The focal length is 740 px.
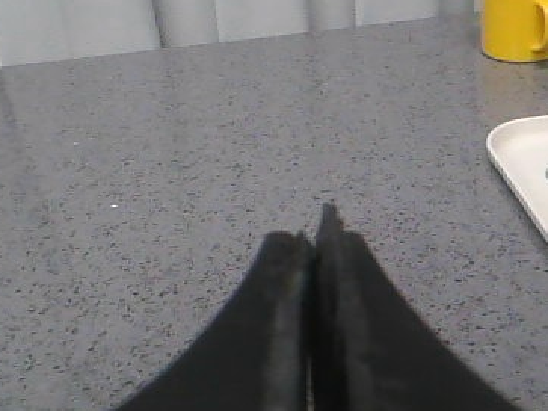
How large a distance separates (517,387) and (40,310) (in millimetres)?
236

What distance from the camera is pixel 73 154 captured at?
54.4cm

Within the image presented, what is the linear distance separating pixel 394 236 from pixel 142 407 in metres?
0.350

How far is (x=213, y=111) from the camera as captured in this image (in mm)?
582

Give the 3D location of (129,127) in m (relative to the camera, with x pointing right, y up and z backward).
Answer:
(-0.111, 0.060, -0.574)

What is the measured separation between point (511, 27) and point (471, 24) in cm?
11.3

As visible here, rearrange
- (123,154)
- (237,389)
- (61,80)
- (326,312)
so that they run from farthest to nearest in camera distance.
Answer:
(61,80)
(123,154)
(326,312)
(237,389)

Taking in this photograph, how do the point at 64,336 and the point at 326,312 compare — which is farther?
the point at 64,336

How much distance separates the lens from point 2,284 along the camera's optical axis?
1.378 feet

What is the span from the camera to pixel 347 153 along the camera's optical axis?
50.2 centimetres

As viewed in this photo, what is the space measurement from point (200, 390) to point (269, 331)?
0.015 m

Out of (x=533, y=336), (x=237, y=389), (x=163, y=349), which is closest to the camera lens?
(x=237, y=389)

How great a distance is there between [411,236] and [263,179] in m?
0.116

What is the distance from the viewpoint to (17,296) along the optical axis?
409 mm

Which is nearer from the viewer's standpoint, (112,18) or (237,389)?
(237,389)

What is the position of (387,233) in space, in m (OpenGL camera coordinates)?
(0.064, -0.016, -0.417)

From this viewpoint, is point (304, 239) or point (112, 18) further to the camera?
point (112, 18)

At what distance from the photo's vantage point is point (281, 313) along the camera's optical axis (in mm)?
93

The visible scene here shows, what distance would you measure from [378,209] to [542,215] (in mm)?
93

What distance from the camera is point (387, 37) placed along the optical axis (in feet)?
2.264

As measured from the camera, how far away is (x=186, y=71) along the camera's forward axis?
66.1cm

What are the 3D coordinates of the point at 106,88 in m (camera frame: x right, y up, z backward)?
(-0.146, 0.102, -0.648)

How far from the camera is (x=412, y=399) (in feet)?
0.246
